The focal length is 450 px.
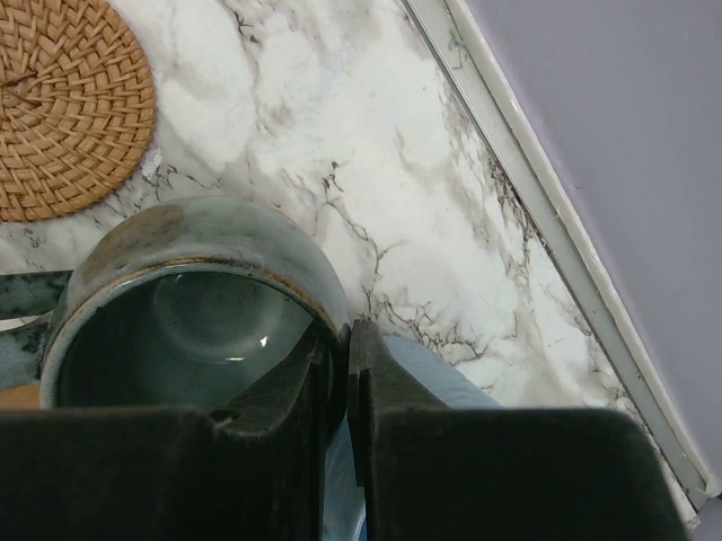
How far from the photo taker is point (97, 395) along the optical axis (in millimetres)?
129

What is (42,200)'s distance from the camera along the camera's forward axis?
0.173 m

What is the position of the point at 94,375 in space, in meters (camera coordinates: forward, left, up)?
(0.128, 0.078, -0.030)

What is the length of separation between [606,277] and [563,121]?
4.70 inches

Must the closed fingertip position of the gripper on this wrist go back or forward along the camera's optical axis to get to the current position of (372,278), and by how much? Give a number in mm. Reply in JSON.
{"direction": "forward", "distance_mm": 90}

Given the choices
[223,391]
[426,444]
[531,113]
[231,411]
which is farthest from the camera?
[531,113]

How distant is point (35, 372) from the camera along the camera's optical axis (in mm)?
112

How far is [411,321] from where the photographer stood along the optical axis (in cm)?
25.2

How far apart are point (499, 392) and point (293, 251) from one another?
0.680 feet

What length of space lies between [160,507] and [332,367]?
0.254 feet

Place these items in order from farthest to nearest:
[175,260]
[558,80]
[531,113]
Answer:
[531,113], [558,80], [175,260]

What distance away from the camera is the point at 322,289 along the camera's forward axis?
0.129 meters

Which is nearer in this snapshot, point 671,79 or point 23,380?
point 23,380

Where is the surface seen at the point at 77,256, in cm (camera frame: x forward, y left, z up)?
(18.5, 12.0, 0.7)

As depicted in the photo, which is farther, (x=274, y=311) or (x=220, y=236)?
(x=274, y=311)

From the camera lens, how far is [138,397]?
0.488 feet

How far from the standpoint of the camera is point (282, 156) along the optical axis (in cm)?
21.1

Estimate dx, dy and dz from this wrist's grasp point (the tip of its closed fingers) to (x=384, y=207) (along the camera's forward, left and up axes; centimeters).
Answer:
(8.6, -1.8, 5.2)

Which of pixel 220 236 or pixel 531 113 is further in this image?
pixel 531 113

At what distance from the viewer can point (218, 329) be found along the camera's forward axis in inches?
6.86

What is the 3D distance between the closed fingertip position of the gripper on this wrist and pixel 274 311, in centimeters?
4.1

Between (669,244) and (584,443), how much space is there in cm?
28.0

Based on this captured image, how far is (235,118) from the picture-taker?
0.200 meters

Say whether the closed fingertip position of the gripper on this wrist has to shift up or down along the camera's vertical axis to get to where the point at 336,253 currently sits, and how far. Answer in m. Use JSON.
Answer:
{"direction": "up", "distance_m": 0.028}

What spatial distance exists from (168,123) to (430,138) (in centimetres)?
13.0

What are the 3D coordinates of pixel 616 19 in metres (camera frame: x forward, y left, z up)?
(0.193, -0.111, 0.111)

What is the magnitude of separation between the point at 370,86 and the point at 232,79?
6.7cm
